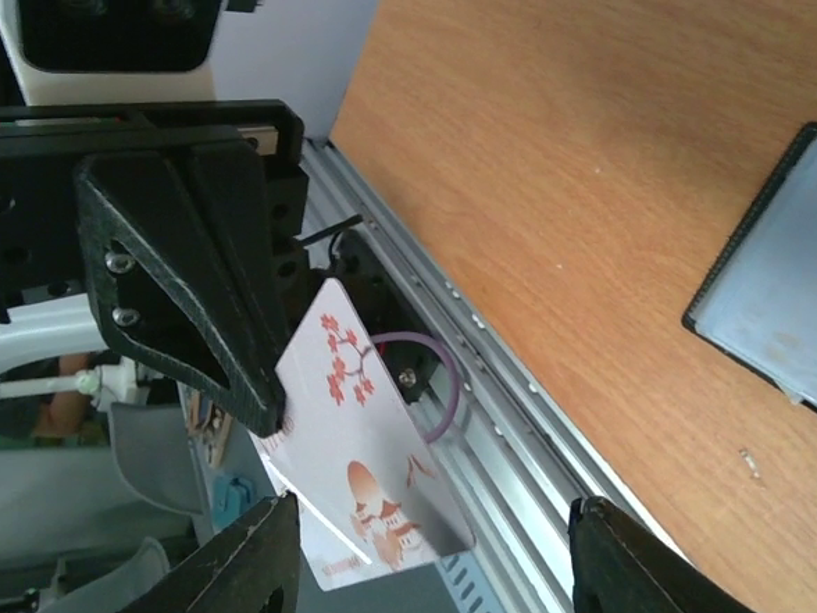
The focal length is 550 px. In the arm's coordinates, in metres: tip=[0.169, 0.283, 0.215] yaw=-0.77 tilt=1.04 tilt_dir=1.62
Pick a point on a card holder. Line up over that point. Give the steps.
Card holder: at (803, 313)
Where the gripper would land: (434, 523)
Error right in the picture ≈ 0.000 m
Error up in the picture ≈ 0.064 m
Picture right, in the arm's axes = (cos(yaw), sin(yaw)) = (cos(-0.77), sin(-0.77)) = (0.718, -0.696)
Picture up, in the arm's axes = (-sin(yaw), cos(yaw)) = (0.696, 0.718)
Move = error right · picture right + error up · picture up = 0.000 · (0.718, -0.696) + 0.064 · (0.696, 0.718) = (0.045, 0.046) m
Target = tip + move = (0.169, 0.283) + (0.045, 0.046) = (0.214, 0.329) m
Length of the move = √(0.045² + 0.046²) = 0.064 m
Lined up before the move (within 0.02 m)? 0.064 ≥ 0.02, so no
